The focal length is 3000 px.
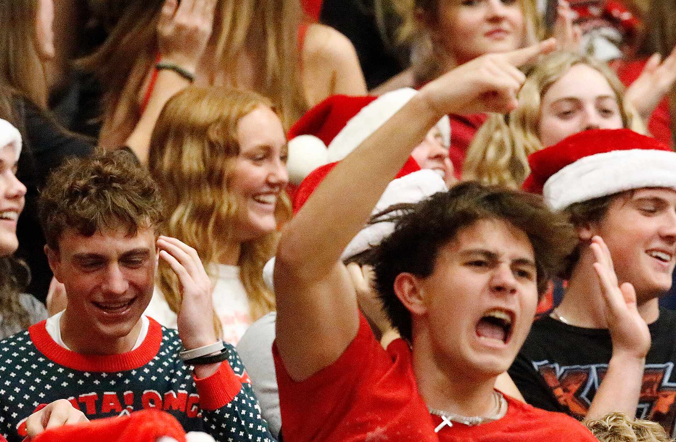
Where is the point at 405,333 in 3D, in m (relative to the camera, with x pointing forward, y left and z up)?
(6.64, -0.15, -0.25)

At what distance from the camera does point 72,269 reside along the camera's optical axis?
700 centimetres

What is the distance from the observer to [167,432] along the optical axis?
4.95 metres

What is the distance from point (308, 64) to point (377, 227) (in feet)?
9.86

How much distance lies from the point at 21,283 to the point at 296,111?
79.1 inches

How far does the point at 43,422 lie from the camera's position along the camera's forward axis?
5.98 metres

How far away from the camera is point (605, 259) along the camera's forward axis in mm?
7638

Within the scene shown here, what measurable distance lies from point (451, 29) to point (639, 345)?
12.5 ft

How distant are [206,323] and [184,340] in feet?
0.23

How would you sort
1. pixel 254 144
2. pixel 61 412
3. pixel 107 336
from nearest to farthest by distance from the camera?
1. pixel 61 412
2. pixel 107 336
3. pixel 254 144

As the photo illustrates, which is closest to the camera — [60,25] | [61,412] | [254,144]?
[61,412]

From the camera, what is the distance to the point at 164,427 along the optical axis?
4.95 metres

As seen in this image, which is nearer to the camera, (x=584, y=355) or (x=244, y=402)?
(x=244, y=402)

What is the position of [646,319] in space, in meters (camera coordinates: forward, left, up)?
(8.25, -0.85, -0.27)

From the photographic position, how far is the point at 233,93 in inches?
364

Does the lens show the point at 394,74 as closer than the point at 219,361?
No

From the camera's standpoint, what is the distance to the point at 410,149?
19.4ft

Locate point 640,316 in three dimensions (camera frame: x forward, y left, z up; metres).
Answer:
(7.97, -0.80, -0.25)

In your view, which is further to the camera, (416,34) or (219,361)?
(416,34)

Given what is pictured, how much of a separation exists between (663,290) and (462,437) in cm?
217

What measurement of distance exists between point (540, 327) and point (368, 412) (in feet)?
7.30

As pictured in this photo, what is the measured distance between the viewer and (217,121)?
29.7 ft

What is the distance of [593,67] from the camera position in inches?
399
